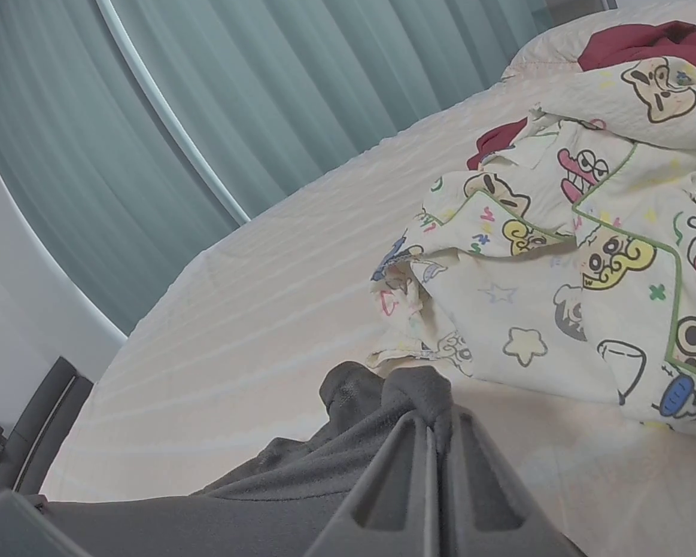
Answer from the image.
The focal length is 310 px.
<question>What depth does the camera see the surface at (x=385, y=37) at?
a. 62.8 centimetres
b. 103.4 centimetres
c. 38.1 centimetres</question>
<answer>b</answer>
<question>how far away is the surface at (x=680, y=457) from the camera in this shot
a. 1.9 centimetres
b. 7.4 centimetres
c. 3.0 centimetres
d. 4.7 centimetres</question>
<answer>b</answer>
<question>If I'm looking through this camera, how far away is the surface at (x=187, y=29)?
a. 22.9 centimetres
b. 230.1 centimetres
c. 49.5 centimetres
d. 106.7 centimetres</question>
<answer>d</answer>
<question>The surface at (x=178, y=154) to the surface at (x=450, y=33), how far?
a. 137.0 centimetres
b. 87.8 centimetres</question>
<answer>a</answer>
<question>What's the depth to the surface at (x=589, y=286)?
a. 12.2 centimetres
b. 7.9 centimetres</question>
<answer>a</answer>
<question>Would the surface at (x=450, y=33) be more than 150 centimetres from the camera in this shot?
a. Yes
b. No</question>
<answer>b</answer>
